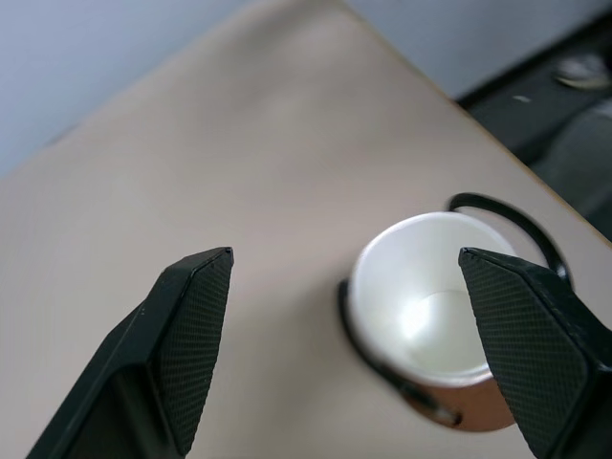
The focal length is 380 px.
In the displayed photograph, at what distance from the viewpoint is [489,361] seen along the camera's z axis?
0.299 ft

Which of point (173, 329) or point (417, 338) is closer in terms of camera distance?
point (173, 329)

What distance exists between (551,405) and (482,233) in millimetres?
122

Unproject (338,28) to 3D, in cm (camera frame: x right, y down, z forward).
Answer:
(3.9, -24.3, 44.7)

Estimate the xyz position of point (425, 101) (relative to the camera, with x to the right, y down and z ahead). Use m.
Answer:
(0.111, -0.122, 0.352)

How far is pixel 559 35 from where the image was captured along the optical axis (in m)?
1.044

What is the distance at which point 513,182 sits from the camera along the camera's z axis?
11.15 inches

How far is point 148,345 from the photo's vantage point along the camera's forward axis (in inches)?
2.37

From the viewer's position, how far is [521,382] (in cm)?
7.7

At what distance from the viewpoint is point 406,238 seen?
0.199m

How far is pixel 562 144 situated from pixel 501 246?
334 mm

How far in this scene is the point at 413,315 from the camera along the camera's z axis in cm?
25.4

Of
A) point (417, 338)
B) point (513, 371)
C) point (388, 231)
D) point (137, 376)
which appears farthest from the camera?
point (417, 338)

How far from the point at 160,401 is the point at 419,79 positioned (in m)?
0.376

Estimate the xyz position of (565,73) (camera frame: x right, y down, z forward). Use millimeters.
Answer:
(748, -457, 1072)

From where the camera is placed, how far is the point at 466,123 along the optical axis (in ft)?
1.063

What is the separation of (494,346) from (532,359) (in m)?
0.016

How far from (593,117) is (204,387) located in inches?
17.94

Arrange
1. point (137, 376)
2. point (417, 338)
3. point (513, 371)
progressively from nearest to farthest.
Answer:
point (137, 376) → point (513, 371) → point (417, 338)

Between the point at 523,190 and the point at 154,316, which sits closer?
the point at 154,316

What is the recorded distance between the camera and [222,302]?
0.094 m

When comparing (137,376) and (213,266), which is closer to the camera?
(137,376)
